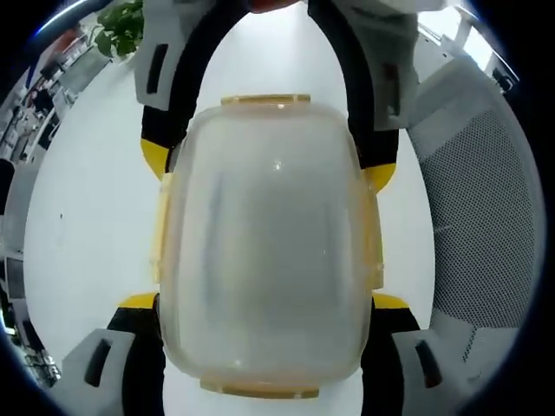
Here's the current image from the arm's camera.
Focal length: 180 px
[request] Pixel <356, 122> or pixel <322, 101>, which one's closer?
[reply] pixel <356, 122>
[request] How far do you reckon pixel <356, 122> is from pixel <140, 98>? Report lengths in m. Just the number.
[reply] 0.112
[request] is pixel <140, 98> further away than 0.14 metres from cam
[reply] Nope
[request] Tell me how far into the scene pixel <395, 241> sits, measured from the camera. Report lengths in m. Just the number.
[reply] 0.147
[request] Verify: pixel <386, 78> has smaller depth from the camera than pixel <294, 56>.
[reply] Yep
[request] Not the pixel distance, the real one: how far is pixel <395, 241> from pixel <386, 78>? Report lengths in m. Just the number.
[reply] 0.147
